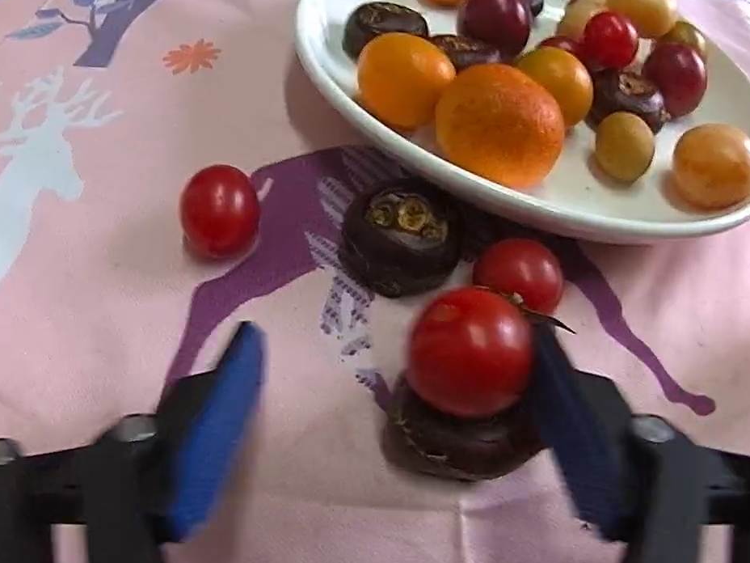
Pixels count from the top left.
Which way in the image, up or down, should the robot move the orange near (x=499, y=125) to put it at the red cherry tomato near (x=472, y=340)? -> down
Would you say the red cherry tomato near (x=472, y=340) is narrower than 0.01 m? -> no
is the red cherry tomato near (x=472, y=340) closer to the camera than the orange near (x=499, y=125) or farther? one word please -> closer
